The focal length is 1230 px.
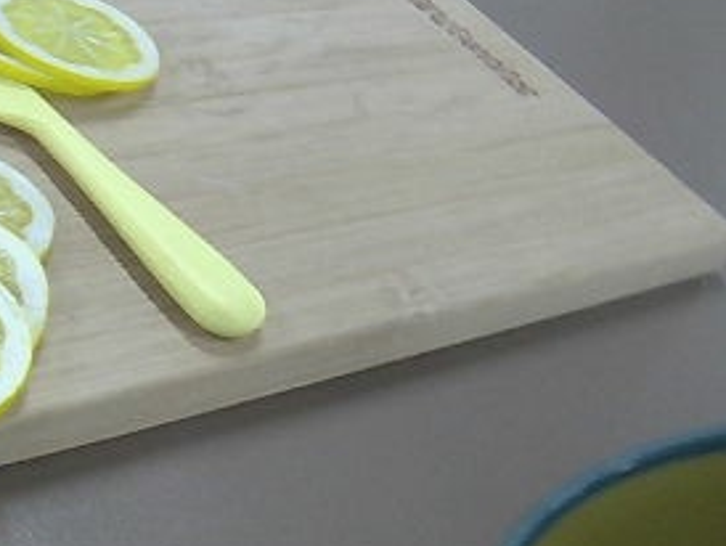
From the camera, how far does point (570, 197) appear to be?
423 millimetres

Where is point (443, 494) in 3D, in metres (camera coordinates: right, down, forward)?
(0.021, 0.057, 0.320)

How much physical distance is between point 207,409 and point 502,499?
81 mm

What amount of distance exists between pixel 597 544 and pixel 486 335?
238 mm

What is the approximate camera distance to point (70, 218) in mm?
331

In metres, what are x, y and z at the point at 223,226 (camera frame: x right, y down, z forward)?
(-0.039, -0.013, 0.350)

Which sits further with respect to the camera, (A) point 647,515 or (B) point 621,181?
(B) point 621,181

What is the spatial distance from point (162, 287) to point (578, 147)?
0.188 m

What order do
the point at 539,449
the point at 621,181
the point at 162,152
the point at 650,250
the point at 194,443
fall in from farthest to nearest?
the point at 621,181, the point at 650,250, the point at 162,152, the point at 539,449, the point at 194,443

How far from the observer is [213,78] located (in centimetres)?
41.3

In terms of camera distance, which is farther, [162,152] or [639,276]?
[639,276]

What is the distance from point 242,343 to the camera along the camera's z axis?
0.315 metres

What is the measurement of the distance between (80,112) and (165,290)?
0.267 ft

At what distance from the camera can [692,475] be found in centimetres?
14.1

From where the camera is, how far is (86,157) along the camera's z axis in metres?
0.342

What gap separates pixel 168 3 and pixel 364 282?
15.1 cm

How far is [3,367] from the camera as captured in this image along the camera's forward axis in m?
0.269

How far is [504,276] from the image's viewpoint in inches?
14.82

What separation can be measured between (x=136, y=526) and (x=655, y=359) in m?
0.187

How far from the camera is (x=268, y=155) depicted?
1.271 feet

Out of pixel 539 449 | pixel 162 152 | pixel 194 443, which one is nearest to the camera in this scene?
pixel 194 443

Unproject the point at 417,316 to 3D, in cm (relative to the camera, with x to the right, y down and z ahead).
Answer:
(1.5, 1.2, 34.9)
